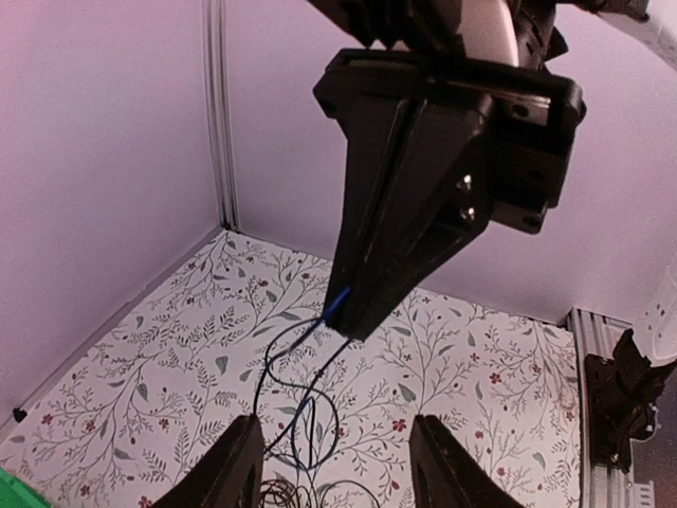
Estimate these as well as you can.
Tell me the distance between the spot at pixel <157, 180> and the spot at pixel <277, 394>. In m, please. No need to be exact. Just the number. 0.40
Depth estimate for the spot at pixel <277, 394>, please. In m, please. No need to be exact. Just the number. 0.43
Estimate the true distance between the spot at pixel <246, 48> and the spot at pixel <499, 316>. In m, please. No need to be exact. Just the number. 0.64
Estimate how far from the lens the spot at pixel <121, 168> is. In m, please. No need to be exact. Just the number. 0.48
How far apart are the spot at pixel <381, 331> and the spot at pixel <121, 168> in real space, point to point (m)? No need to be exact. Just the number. 0.47
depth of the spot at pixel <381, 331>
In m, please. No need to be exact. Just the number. 0.53
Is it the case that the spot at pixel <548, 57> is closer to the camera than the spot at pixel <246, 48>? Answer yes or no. yes
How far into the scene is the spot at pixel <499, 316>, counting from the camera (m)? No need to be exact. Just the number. 0.56
